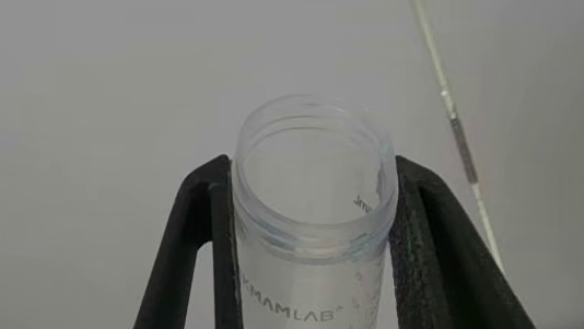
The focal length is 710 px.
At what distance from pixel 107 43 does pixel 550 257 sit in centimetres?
28.7

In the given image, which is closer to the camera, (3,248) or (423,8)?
(423,8)

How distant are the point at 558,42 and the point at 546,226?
122mm

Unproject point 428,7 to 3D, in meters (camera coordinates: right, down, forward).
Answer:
(0.062, -0.072, 0.332)

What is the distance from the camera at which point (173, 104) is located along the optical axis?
0.360 metres

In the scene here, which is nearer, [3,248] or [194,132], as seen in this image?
[194,132]

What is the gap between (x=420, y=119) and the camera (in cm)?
36.8

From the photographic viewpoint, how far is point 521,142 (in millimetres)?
379

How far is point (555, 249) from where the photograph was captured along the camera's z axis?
42.9 centimetres

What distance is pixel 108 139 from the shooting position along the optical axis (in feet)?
1.223

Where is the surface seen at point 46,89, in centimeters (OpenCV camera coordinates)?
(-12.4, -3.8, 35.3)

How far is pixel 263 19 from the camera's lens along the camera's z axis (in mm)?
331

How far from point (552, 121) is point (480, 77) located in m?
0.050

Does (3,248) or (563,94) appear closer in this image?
(563,94)

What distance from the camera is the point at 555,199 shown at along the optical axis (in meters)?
0.403

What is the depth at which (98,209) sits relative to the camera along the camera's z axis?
40.4cm

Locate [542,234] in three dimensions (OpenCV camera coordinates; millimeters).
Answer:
(147, 42, 420)

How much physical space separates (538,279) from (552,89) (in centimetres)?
14.1

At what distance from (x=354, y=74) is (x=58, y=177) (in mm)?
173

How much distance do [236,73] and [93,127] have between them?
83 mm

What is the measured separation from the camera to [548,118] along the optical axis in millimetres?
369
